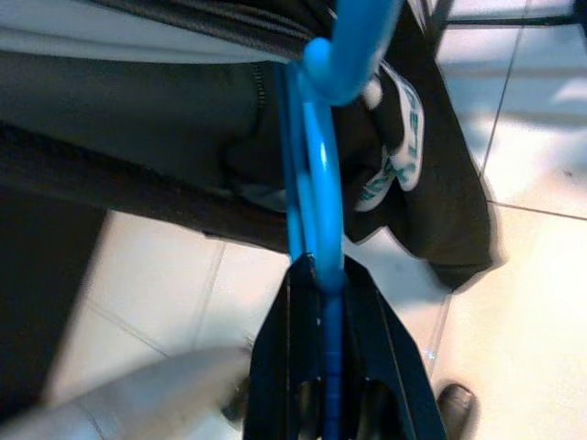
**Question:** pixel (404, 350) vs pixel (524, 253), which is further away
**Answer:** I think pixel (524, 253).

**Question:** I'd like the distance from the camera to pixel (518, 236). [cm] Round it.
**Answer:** Looks like 62 centimetres.

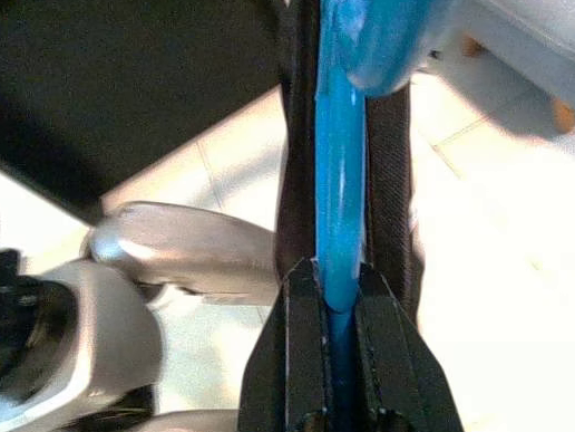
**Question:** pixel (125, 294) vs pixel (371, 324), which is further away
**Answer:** I think pixel (125, 294).

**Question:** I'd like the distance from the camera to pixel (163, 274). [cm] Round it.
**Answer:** Looks like 41 centimetres.

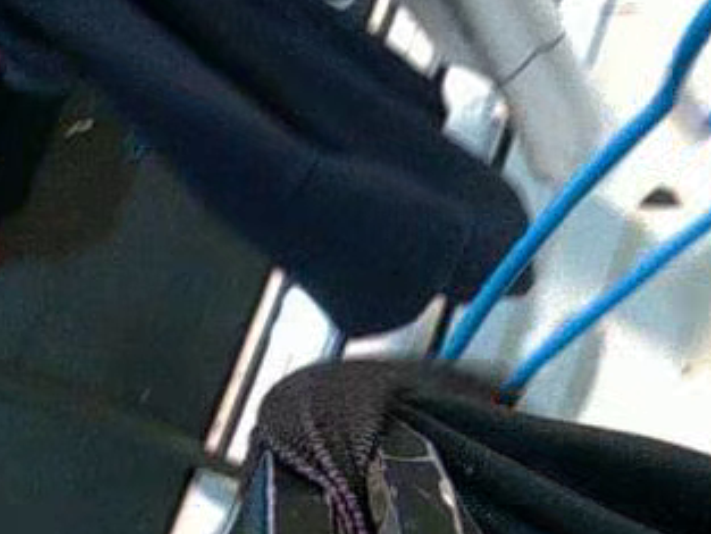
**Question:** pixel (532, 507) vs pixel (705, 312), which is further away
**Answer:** I think pixel (705, 312).

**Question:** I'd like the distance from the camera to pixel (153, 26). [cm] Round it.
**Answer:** Looks like 52 centimetres.

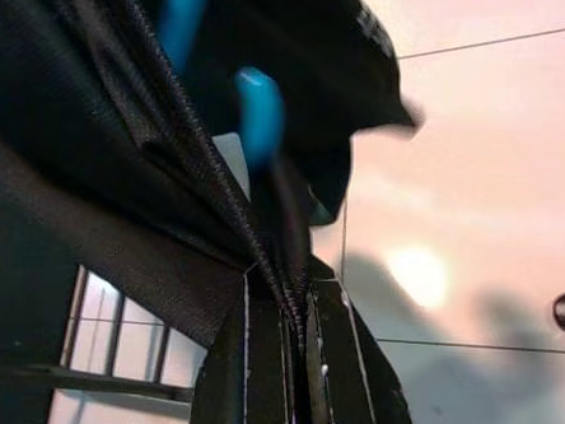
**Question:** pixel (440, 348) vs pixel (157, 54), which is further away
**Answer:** I think pixel (440, 348).

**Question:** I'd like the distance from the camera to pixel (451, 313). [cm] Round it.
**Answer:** Looks like 81 centimetres.

